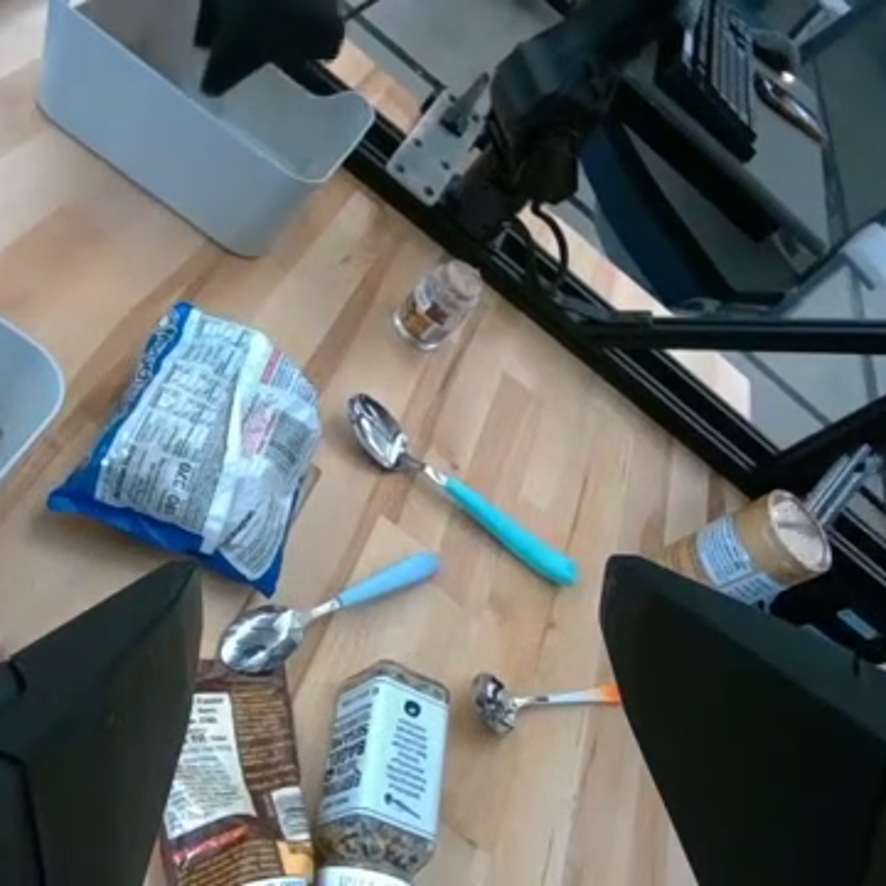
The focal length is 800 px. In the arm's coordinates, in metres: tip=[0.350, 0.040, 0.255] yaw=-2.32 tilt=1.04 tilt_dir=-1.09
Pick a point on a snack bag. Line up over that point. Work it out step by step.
Snack bag: at (195, 441)
Going straight down, the gripper lands at: (13, 847)
Error right in the picture ≈ 0.037 m
Error up in the picture ≈ 0.171 m
Picture right, in the arm's axes = (cos(yaw), sin(yaw)) = (cos(-2.32), sin(-2.32)) = (-0.681, -0.732)
Picture up, in the arm's axes = (-sin(yaw), cos(yaw)) = (0.732, -0.681)
Move = error right × picture right + error up × picture up = 0.037 × (-0.681, -0.732) + 0.171 × (0.732, -0.681) = (0.100, -0.144) m
Goal = tip + move = (0.350, 0.040) + (0.100, -0.144) = (0.450, -0.104) m
Distance to move = √(0.100² + (-0.144)²) = 0.175 m
Lined up before the move (within 0.02 m)? 0.175 ≥ 0.02, so no
